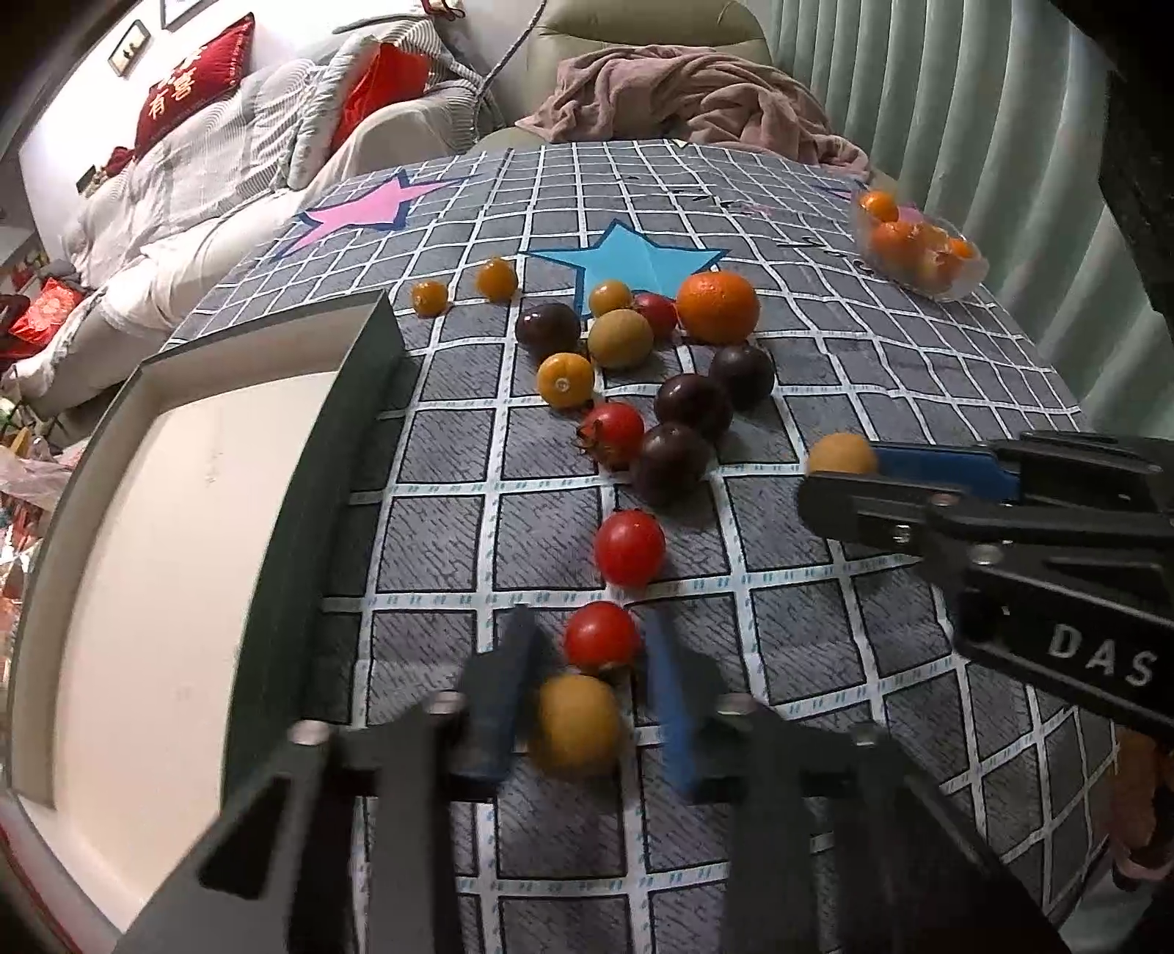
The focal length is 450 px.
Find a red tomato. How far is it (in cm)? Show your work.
Position in the image: (602, 637)
Opposite edges: (564, 649), (637, 625)
Apparent size = sqrt((637 - 564)^2 + (649 - 625)^2) = 77 px
Actual size ≈ 2.0 cm
Depth = focal length * actual size / apparent size = 450 * 2.0 / 77 = 11.7 cm
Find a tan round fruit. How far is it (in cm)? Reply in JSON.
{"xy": [577, 723], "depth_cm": 9.3}
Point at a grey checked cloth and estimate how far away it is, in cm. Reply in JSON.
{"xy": [844, 309], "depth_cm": 22.5}
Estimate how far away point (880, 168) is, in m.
0.735
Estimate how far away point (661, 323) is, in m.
0.191
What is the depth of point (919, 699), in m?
0.109
